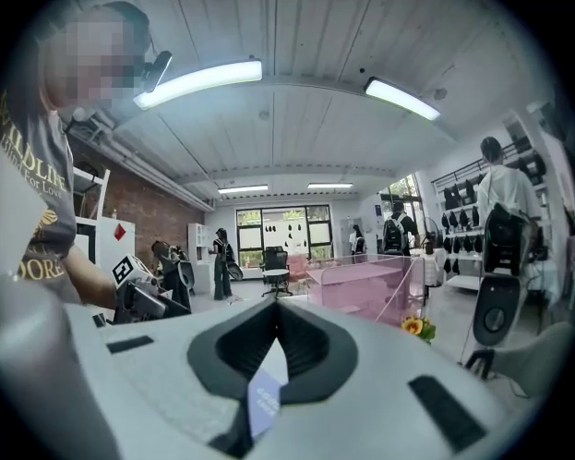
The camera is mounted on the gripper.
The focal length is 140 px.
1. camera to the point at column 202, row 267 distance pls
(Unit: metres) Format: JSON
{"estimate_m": 3.25}
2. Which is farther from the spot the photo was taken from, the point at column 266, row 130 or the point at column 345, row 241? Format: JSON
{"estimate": "point at column 345, row 241"}
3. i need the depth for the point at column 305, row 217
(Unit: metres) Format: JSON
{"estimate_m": 4.75}
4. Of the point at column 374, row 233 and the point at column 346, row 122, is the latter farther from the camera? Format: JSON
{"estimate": false}
